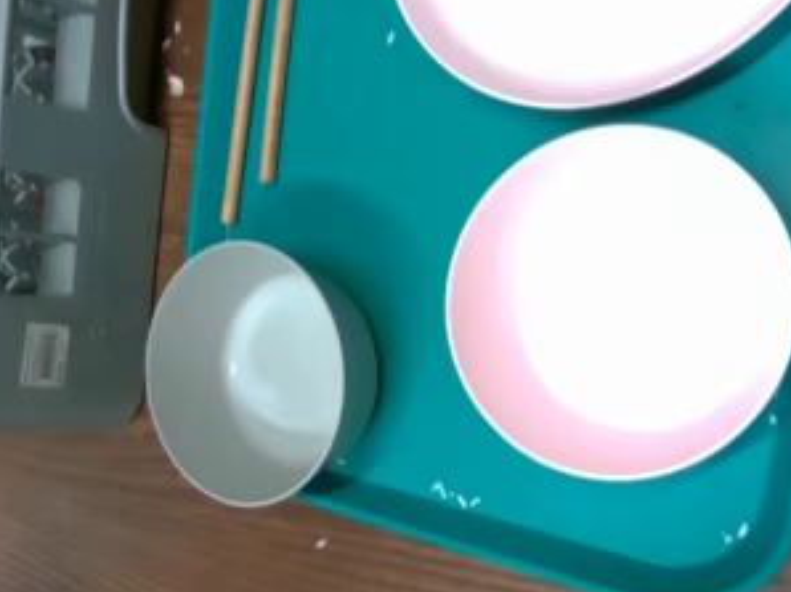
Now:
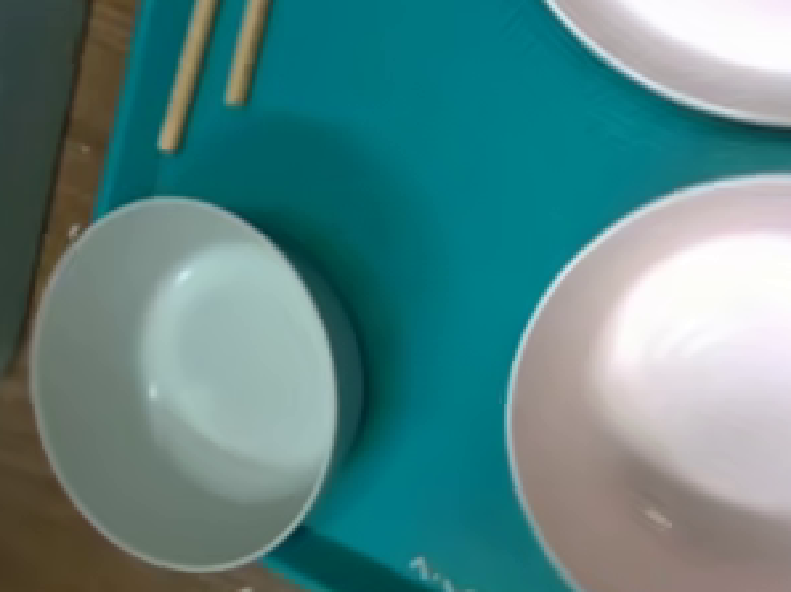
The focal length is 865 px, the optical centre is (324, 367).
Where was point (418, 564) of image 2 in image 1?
[437, 487]
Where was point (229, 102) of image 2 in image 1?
[264, 180]
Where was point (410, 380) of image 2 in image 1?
[410, 349]
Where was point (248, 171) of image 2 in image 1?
[282, 226]
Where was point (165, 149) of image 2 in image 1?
[227, 223]
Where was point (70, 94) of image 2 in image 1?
[162, 202]
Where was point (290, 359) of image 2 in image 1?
[325, 351]
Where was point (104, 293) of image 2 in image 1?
[192, 326]
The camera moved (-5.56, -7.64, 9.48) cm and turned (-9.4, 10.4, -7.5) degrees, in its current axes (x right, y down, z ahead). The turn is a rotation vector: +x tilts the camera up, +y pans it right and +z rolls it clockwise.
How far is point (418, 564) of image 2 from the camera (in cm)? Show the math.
Match in image 1: (437, 487)
Lens distortion: small
Without the rotation = (437, 487) rotated by (9.4, -10.4, 7.5) degrees = (272, 347)
Shift in y = 347 − 564 = -217 px
Pixels from centre = 347 − 367 = -20 px
Depth = (focal length × move down − pixels from centre × move ahead) ÷ shift = (865 × (-7.64) − (-20) × 9.48) ÷ (-217) = (-6608.6 − (-189.6)) ÷ (-217) = -6419 ÷ (-217) = 29.6 cm
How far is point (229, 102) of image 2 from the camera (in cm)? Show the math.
Match in image 1: (264, 180)
Lens distortion: small
Without the rotation = (264, 180) rotated by (9.4, -10.4, 7.5) degrees = (132, -1)
Shift in y = -1 − 102 = -103 px
Pixels from centre = -1 − 367 = -368 px
Depth = (focal length × move down − pixels from centre × move ahead) ÷ shift = (865 × (-7.64) − (-368) × 9.48) ÷ (-103) = (-6608.6 − (-3488.64)) ÷ (-103) = -3119.96 ÷ (-103) = 30.3 cm
